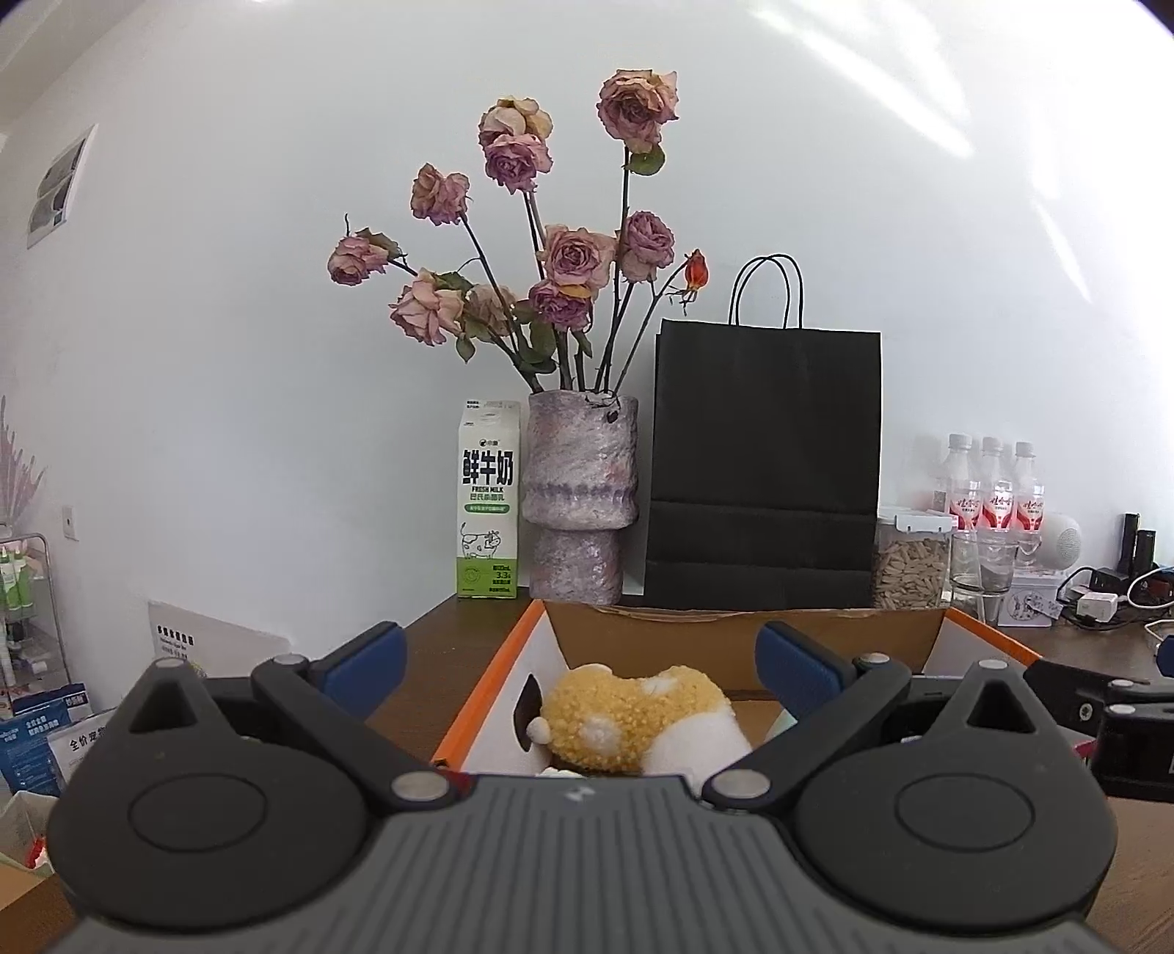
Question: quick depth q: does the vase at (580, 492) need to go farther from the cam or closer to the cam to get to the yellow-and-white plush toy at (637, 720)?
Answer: closer

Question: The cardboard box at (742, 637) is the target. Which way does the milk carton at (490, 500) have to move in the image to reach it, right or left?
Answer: right

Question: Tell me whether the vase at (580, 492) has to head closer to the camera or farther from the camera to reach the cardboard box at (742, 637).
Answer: closer

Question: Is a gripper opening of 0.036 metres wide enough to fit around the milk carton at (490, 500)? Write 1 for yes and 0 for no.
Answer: 0

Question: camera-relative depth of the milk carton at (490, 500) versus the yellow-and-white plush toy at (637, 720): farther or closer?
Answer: farther

